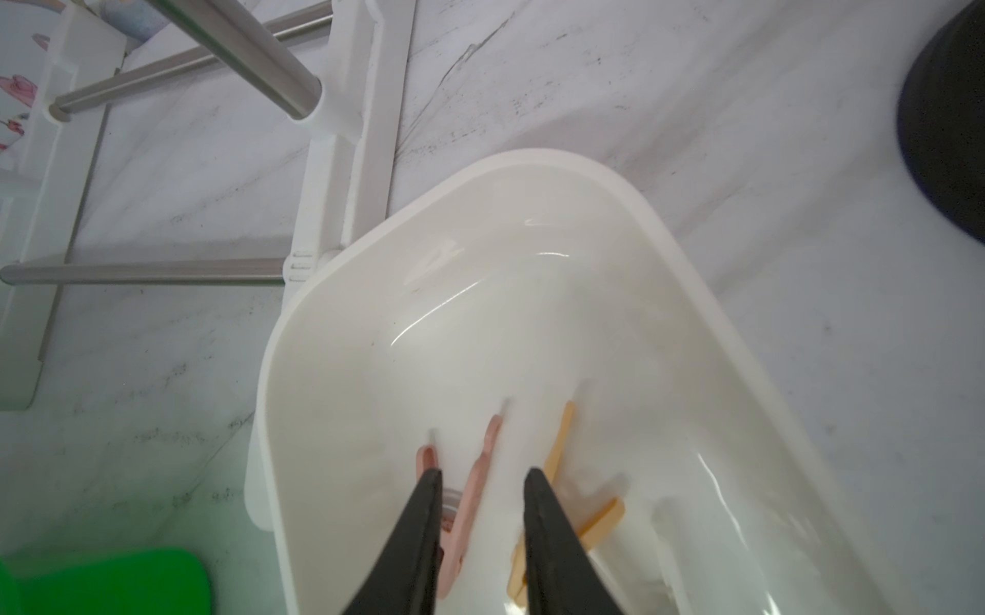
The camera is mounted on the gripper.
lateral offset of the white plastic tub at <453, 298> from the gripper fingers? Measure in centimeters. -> 1.6 cm left, roughly.
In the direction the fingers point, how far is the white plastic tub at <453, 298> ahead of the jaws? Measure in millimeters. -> Close to 95 mm.
